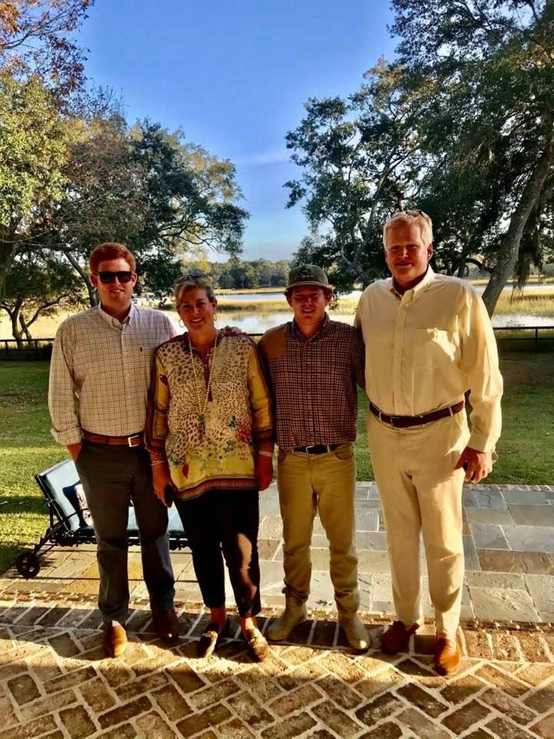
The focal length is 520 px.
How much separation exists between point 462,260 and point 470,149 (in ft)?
13.3

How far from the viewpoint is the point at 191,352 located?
6.87ft

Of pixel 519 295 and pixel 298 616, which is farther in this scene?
pixel 519 295

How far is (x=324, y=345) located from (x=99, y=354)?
0.94 m

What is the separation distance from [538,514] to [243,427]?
8.67 feet

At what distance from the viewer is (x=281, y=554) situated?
3217 millimetres

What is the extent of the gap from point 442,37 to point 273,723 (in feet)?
36.5

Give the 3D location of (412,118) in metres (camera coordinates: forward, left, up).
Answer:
(11.25, -2.95, 5.47)

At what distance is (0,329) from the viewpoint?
842 inches

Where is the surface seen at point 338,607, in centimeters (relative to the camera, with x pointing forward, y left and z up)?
(232, -28, -107)

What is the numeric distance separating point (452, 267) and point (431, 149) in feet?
13.5

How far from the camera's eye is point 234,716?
190 cm

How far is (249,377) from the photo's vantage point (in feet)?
6.84

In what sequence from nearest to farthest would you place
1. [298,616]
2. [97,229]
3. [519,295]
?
[298,616] → [97,229] → [519,295]

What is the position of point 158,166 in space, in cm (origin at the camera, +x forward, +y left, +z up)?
(1469, 339, 578)

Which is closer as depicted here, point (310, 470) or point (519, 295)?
point (310, 470)

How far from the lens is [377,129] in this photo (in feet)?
42.4

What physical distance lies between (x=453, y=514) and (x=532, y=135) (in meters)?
9.36

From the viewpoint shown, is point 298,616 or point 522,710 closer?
point 522,710

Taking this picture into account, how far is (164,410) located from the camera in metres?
2.14

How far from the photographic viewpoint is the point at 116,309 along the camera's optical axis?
2193 mm

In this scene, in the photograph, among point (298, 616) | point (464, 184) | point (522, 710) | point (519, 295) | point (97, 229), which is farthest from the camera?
point (519, 295)

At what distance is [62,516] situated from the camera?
2922mm
